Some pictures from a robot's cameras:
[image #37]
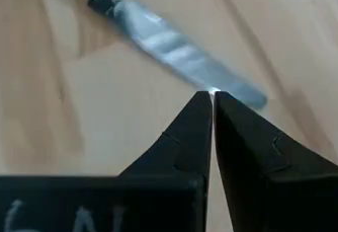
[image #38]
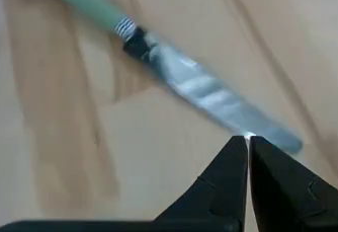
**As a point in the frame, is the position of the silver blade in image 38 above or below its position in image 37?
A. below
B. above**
A

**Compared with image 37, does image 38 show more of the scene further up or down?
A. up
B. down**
A

